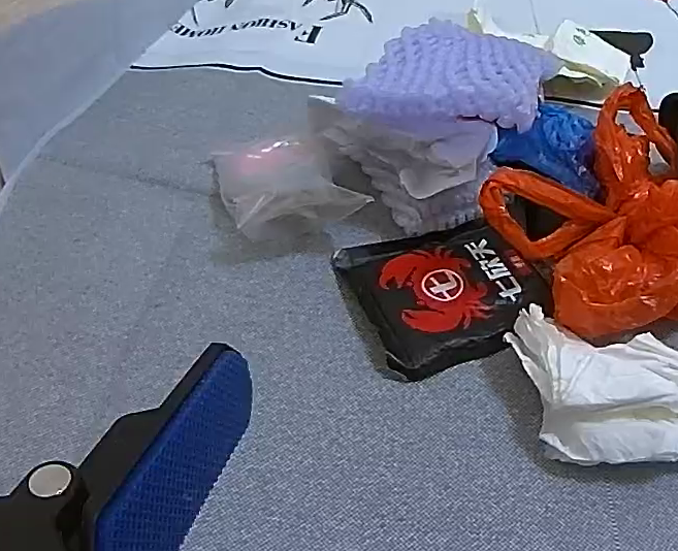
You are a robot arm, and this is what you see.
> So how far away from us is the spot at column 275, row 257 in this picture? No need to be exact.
0.28 m.
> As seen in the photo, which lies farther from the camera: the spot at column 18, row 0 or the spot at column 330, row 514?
The spot at column 18, row 0.
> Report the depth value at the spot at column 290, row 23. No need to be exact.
0.45 m.
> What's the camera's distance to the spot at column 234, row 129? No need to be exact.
0.35 m.
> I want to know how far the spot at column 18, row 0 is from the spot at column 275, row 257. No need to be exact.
0.19 m.
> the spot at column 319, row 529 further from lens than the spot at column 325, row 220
No.
